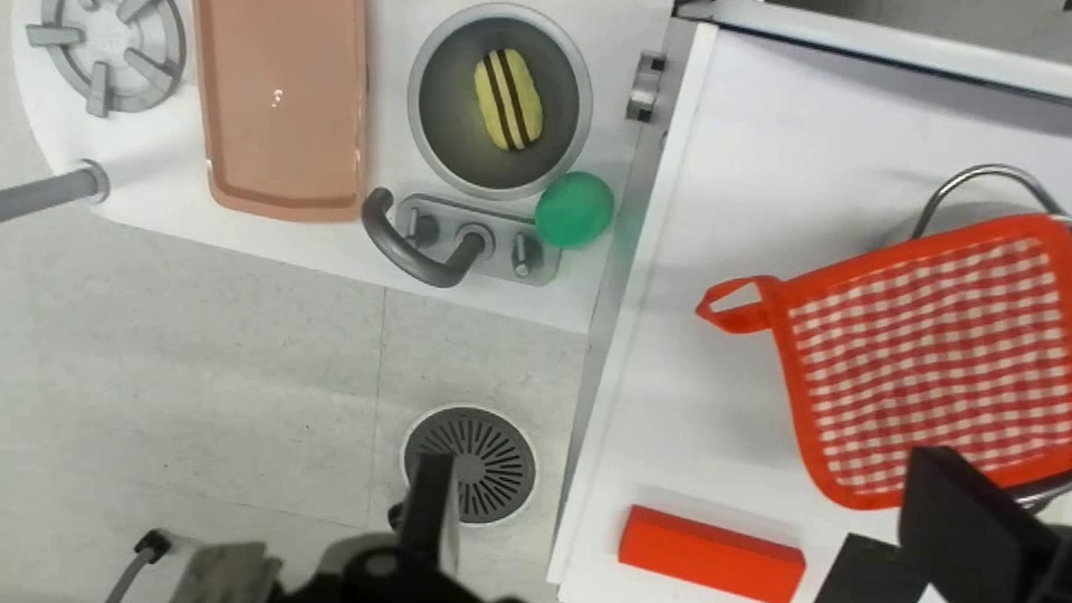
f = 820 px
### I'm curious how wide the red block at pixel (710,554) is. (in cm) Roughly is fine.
~3 centimetres

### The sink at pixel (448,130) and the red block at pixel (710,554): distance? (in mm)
~482 millimetres

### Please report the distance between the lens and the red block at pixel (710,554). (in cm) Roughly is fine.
~42 centimetres

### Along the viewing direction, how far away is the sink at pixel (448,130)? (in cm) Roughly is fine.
~74 centimetres

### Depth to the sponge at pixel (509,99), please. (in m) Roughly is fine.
~0.72 metres

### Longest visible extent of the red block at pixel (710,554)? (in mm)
~94 millimetres

